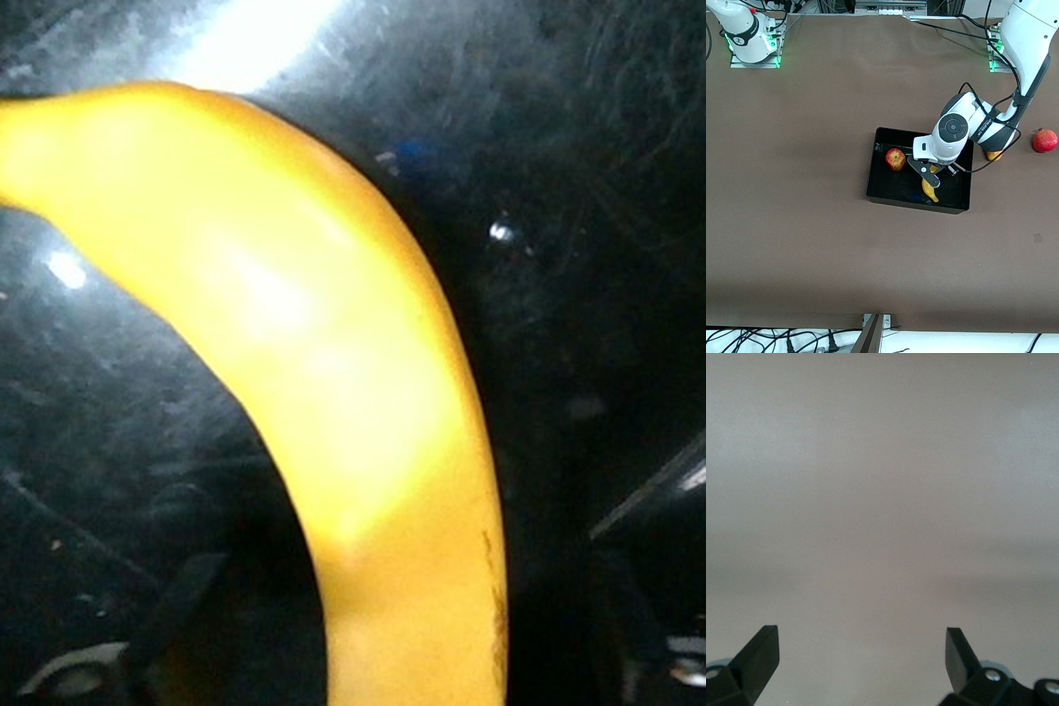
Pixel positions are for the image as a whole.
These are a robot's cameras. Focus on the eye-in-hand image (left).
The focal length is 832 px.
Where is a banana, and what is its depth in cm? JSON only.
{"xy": [311, 309], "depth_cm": 12.3}
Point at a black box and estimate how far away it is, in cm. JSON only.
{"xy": [632, 10], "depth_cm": 15.2}
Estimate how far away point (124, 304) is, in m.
0.158
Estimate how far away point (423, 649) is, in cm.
13.1
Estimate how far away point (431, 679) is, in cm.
13.2
